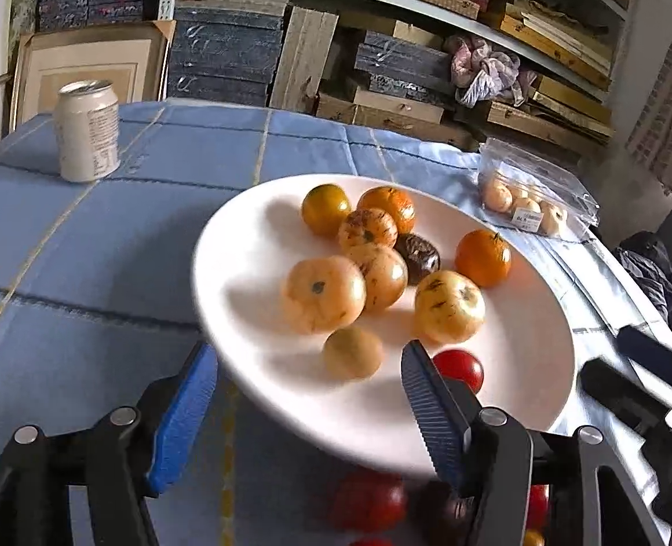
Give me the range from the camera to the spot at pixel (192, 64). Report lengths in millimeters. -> 1016 millimeters
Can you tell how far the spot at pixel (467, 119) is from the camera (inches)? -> 48.9 inches
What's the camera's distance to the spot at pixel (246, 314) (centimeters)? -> 19.4 centimeters
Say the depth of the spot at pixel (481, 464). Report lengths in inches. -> 2.6 inches
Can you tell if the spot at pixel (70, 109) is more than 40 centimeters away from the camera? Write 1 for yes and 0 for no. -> 0
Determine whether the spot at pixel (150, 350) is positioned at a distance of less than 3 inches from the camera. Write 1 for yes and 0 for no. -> 0
